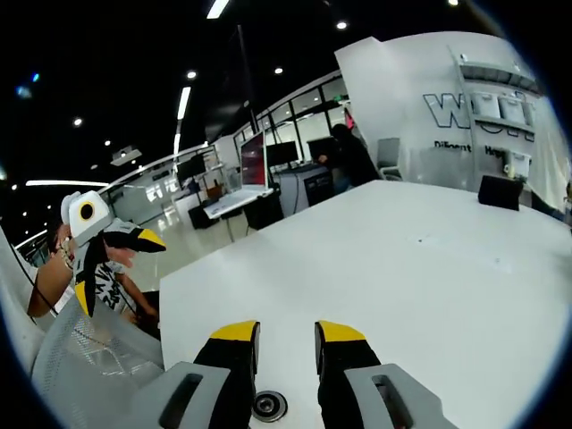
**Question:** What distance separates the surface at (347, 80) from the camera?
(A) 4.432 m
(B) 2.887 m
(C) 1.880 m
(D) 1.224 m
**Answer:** C

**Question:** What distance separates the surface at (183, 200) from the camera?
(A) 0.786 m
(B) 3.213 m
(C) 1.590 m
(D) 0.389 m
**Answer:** B

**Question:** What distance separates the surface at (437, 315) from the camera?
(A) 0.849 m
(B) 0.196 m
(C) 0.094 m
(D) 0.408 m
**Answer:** B

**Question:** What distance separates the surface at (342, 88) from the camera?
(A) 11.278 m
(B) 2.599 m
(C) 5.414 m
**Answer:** B

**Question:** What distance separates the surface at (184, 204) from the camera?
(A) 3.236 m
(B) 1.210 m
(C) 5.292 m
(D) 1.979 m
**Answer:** A

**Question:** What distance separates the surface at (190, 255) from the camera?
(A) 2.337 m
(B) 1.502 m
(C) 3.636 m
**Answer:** A

